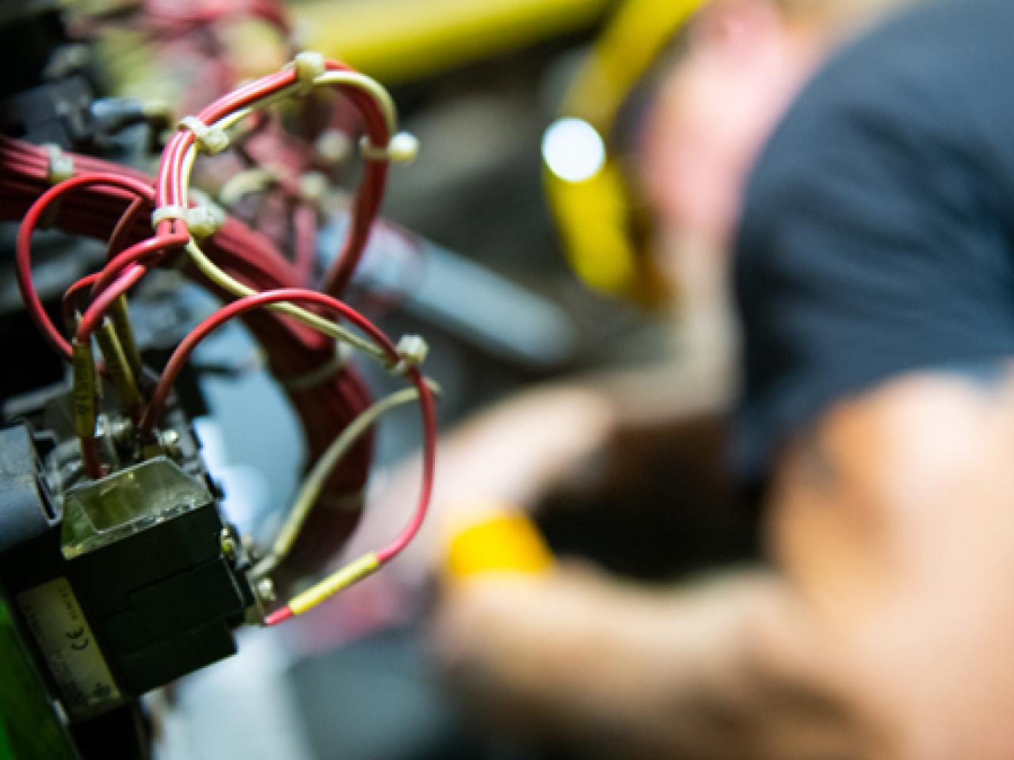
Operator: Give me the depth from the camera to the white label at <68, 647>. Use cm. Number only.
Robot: 50.2
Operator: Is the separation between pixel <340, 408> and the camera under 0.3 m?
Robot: no
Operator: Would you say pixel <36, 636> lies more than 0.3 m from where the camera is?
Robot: yes
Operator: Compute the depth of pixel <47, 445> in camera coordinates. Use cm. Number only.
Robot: 52.5
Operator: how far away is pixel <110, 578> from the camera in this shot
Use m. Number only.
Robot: 0.490
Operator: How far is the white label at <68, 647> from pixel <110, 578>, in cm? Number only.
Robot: 3.2
